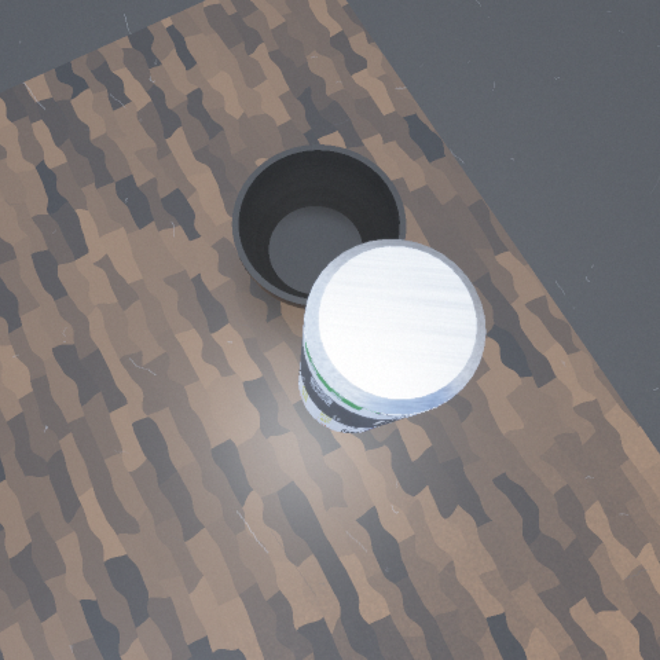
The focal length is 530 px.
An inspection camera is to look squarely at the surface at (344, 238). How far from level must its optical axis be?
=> 90 degrees.
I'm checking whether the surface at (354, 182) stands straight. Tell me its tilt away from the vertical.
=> 19 degrees.
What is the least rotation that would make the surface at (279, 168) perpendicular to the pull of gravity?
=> 81 degrees.
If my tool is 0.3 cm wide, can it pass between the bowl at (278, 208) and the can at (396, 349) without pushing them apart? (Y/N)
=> Y.
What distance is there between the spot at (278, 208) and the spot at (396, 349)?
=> 16.3 cm.
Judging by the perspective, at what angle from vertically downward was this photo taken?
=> 14 degrees.
